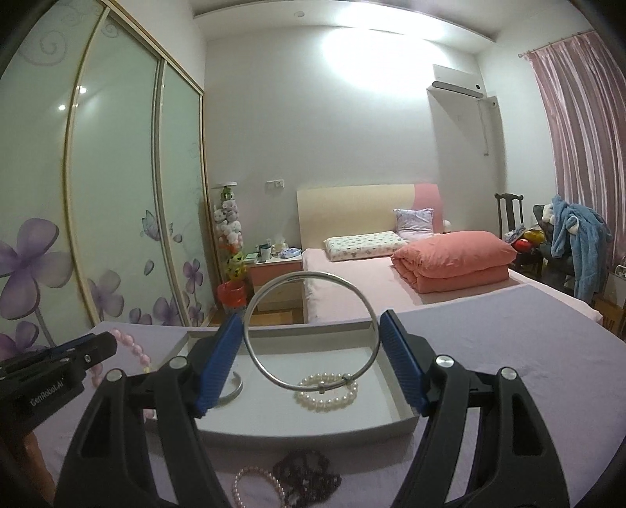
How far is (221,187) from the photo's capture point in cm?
206.4

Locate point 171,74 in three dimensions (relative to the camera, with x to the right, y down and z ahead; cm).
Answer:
(-110.0, -141.3, 122.6)

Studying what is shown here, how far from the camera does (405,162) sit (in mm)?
2172

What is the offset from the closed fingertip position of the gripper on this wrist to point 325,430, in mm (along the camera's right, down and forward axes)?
(13, 150, 76)

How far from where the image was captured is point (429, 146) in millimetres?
2143

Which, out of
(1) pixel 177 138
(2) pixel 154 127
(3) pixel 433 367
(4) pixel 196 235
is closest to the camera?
(3) pixel 433 367

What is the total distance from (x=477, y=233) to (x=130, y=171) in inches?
82.40

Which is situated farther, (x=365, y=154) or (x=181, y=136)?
(x=365, y=154)

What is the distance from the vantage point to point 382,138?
211.5 cm

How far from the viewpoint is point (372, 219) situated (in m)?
2.194

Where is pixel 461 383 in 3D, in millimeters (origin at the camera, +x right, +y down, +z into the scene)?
(49, 42, 60)

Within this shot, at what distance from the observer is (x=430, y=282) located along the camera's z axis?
3.711 feet

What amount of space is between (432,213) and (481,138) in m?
1.323

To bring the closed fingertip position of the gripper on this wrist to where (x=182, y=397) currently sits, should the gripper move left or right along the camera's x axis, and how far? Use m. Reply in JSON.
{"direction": "left", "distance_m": 0.042}

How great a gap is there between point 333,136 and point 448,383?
2353 mm

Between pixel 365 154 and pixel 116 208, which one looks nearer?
pixel 116 208

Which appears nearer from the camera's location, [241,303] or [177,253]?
[177,253]

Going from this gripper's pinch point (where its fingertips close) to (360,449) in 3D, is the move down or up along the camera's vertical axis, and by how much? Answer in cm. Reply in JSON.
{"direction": "down", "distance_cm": 15.6}

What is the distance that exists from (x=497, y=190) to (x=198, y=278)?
343.4cm

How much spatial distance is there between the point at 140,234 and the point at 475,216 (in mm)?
3154

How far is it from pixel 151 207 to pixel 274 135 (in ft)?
4.402

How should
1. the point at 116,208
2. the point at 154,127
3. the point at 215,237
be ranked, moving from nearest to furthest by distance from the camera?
the point at 116,208
the point at 154,127
the point at 215,237

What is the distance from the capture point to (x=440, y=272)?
1.087 metres

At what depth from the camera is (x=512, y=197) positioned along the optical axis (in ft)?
5.947

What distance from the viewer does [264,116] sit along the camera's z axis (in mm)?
2020

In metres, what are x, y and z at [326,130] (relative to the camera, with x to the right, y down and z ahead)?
(0.138, -1.191, 2.081)

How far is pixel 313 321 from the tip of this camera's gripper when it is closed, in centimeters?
94.8
